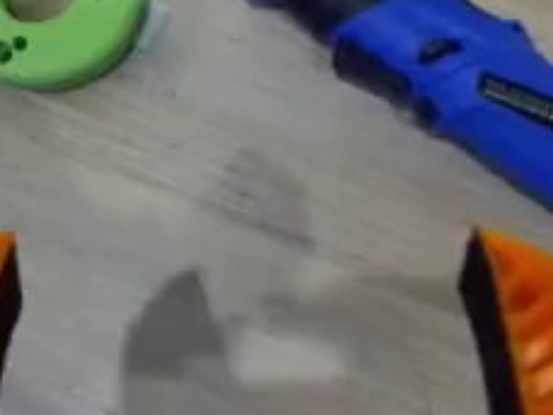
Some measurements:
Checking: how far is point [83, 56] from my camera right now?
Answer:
368 millimetres.
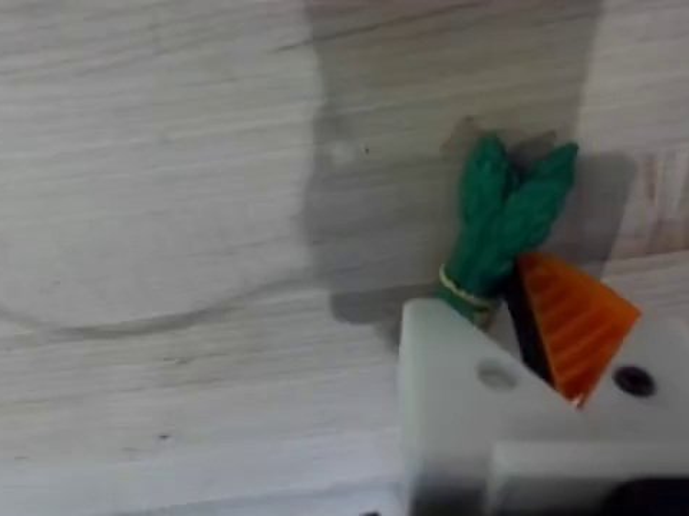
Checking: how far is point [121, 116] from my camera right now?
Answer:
164 millimetres.
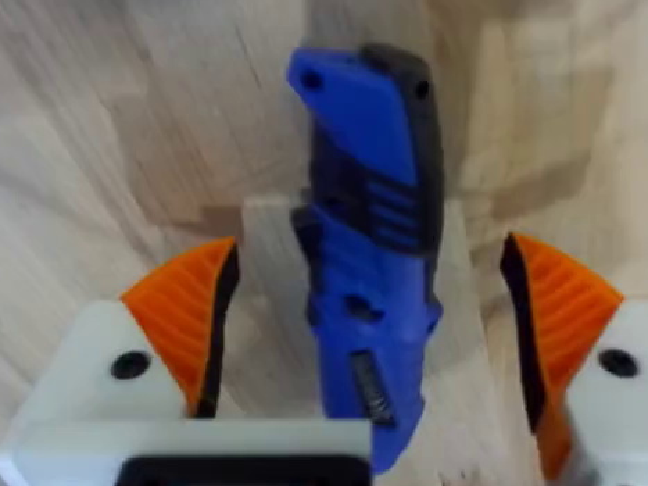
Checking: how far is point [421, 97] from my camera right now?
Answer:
175 millimetres.
